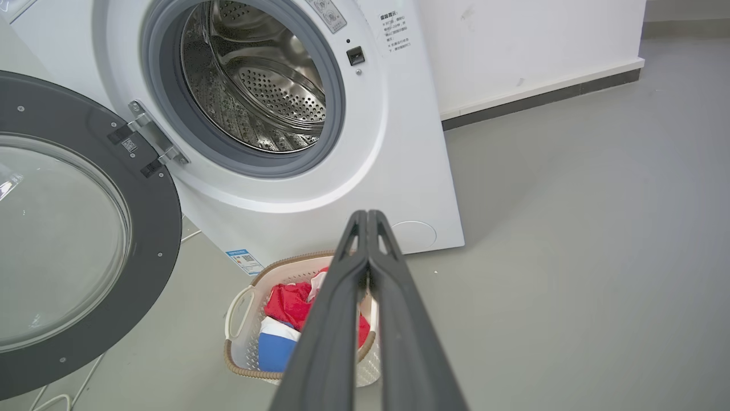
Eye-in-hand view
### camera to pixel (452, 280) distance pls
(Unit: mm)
623

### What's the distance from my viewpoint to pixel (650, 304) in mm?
455

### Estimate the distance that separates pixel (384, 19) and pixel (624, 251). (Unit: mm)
614

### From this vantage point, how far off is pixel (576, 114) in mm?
886

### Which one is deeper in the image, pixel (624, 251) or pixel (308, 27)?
pixel (624, 251)

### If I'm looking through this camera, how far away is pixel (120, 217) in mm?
469

